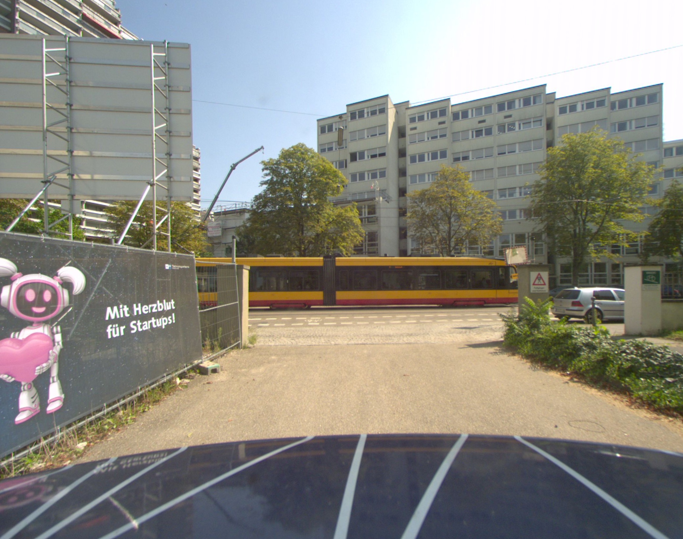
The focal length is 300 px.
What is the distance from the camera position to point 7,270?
267 cm

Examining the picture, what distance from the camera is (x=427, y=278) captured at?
21.0 meters

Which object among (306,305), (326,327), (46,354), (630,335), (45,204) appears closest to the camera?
(46,354)

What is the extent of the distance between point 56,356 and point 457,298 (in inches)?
738

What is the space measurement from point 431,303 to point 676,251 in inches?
1300

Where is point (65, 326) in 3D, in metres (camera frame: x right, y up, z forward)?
(-2.63, -0.56, 3.09)

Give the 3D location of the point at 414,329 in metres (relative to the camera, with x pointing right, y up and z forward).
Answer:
(2.87, -2.30, 11.14)

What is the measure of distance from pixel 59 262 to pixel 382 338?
7.34 meters

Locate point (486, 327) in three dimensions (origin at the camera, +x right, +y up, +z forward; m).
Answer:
(5.39, -2.15, 10.48)

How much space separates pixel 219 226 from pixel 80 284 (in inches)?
1642

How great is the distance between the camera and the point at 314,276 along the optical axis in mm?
18741

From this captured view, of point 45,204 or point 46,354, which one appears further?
point 45,204

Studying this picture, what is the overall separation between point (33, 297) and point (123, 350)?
44.2 inches

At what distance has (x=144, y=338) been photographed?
408 centimetres

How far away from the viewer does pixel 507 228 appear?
36.1 meters

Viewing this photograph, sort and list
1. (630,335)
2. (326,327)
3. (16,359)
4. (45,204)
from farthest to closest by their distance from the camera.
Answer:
1. (326,327)
2. (630,335)
3. (45,204)
4. (16,359)

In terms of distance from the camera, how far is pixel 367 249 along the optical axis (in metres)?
35.6

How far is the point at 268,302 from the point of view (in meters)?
18.7

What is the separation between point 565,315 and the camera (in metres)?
11.2

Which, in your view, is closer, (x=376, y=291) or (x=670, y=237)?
(x=376, y=291)

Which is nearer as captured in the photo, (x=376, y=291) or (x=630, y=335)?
(x=630, y=335)

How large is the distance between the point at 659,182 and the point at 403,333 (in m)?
45.3

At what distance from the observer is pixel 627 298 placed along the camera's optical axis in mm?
7336
